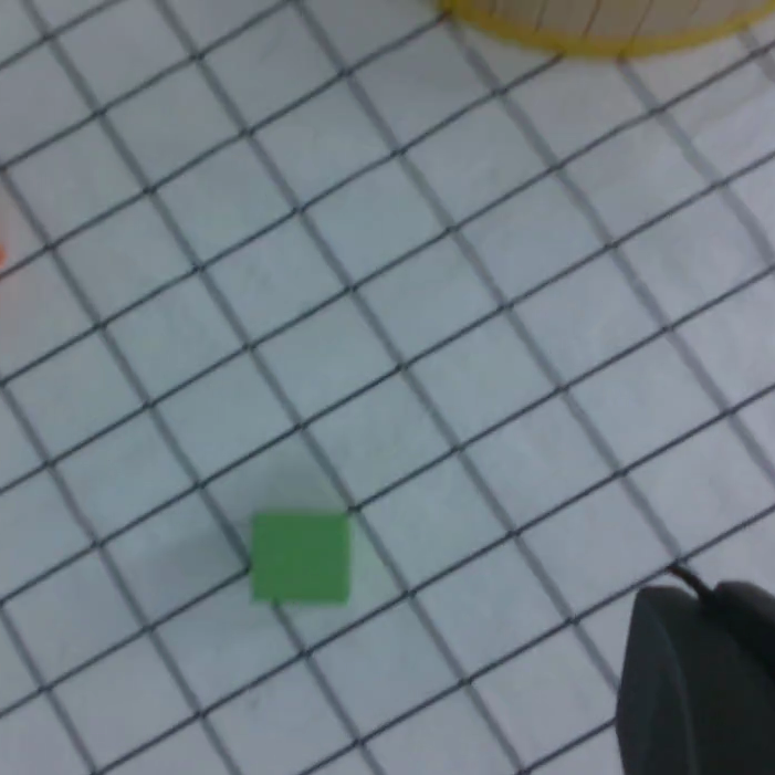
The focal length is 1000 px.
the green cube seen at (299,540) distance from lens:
36cm
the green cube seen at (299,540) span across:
4cm
